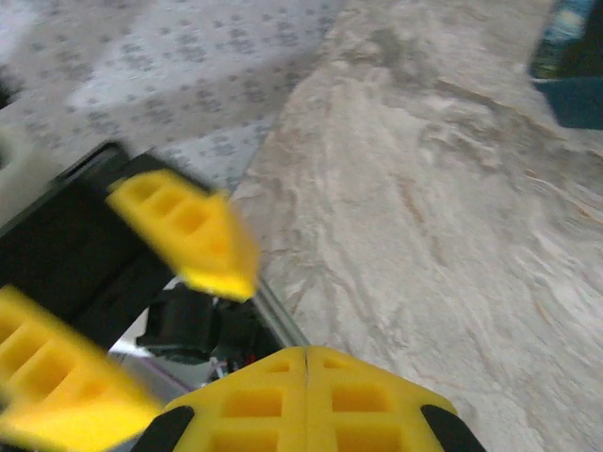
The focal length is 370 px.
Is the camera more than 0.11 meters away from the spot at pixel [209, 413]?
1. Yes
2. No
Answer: 2
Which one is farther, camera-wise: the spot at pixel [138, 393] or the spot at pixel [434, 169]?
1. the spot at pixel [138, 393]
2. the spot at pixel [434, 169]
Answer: 2
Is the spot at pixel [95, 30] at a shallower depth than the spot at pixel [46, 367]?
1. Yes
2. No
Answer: 2
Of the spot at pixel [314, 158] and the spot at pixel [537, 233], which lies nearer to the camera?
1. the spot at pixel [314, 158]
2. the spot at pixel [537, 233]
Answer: 2
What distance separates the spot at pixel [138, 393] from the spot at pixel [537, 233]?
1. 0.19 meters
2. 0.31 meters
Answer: 2
